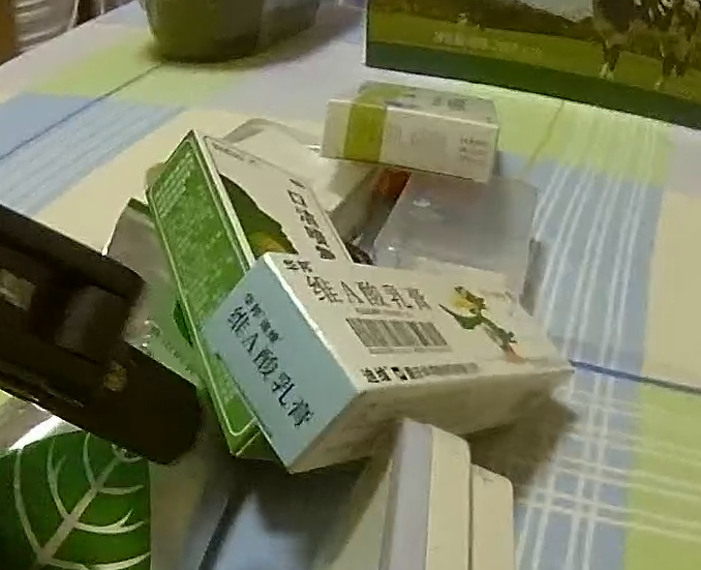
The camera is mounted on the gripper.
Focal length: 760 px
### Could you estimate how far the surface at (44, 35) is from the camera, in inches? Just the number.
55.3

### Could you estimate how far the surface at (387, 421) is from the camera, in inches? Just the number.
5.8

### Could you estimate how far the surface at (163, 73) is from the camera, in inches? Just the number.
21.1

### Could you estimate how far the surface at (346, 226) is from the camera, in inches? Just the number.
12.4

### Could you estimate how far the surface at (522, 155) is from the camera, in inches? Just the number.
16.9

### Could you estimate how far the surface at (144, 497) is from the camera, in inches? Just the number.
7.1

